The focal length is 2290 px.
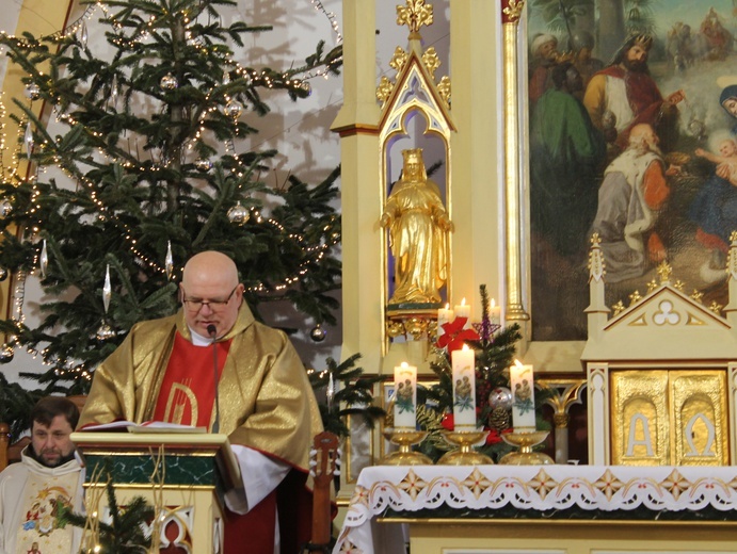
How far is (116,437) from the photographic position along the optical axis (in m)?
7.81

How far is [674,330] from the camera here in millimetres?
11482

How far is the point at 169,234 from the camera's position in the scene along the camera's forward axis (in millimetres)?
13140

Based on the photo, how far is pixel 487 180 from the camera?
13.1 m

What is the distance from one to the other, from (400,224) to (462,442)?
4213mm

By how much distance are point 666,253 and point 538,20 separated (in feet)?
5.47

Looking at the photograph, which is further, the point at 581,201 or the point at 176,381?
the point at 581,201

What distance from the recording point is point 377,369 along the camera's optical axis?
12.8 m

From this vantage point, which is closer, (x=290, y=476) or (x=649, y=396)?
(x=290, y=476)

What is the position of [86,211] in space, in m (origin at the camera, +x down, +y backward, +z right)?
(-0.39, -13.45, -1.65)

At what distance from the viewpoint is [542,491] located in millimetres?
7894

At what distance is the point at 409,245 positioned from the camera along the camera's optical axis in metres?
12.9

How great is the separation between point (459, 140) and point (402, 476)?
210 inches

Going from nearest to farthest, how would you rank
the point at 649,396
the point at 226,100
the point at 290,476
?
the point at 290,476, the point at 649,396, the point at 226,100

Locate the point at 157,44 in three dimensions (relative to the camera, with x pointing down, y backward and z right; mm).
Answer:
(-1417, -13920, -1284)

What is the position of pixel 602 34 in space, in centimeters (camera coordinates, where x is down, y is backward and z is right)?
(-141, -1334, 136)

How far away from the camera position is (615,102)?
1319 cm

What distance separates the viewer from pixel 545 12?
530 inches

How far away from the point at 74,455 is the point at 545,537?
134 inches

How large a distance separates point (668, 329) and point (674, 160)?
1722 millimetres

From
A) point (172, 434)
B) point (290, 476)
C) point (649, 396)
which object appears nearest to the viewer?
point (172, 434)

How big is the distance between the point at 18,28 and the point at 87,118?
223 centimetres

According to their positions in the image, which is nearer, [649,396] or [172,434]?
[172,434]
